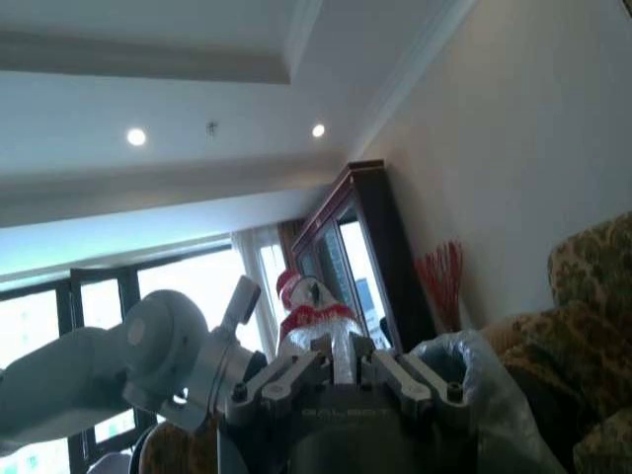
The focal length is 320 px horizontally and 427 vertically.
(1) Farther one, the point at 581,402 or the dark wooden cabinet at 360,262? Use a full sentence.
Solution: Of the point at 581,402 and the dark wooden cabinet at 360,262, the more distant from the viewpoint is the dark wooden cabinet at 360,262.
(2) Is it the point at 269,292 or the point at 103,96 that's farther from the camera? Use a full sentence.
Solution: Measured from the camera, the farther of the point at 269,292 and the point at 103,96 is the point at 269,292.
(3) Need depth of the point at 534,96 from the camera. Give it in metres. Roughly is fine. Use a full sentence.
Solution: In this image, the depth of the point at 534,96 is roughly 1.9 meters.
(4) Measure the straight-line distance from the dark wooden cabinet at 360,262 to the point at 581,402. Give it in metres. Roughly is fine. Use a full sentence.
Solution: The direct distance between the dark wooden cabinet at 360,262 and the point at 581,402 works out to 1.9 meters.
